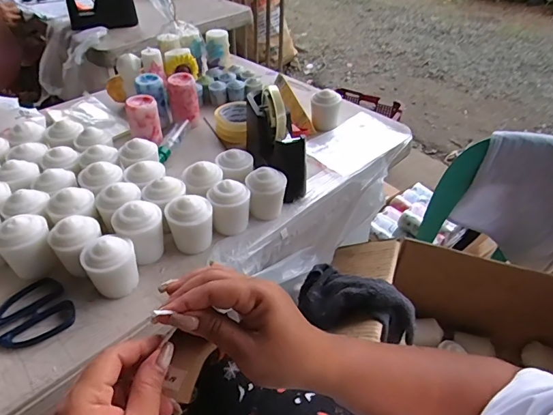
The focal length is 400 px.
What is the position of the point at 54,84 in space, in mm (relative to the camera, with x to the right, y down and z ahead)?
(-667, -370, 1215)

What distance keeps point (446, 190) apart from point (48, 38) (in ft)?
4.009

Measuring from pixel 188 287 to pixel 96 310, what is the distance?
0.736 feet

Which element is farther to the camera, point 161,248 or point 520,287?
point 520,287

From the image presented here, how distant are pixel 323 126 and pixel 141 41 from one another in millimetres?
737

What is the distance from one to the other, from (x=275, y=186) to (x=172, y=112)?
1.121 ft

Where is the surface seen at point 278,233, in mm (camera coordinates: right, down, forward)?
(3, 37, 581)

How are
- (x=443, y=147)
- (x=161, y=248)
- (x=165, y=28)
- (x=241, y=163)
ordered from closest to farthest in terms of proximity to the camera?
(x=161, y=248)
(x=241, y=163)
(x=165, y=28)
(x=443, y=147)

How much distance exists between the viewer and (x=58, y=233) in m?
0.468

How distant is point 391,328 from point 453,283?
24.2 centimetres

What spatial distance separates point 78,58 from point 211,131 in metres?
0.606

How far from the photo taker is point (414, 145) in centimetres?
233.0

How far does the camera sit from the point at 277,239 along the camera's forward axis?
1.912 ft

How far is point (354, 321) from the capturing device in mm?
611

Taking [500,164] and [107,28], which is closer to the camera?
[500,164]

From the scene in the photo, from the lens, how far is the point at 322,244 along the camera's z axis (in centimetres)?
70.9

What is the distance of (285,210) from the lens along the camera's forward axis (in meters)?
0.602

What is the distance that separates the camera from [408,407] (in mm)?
312

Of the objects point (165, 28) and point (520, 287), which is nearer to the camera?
point (520, 287)

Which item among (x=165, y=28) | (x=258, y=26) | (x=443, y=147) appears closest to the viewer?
(x=165, y=28)

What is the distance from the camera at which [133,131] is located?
27.49 inches

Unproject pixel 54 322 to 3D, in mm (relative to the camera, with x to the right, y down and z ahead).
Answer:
(-247, 128, 449)

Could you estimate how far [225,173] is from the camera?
0.590 metres
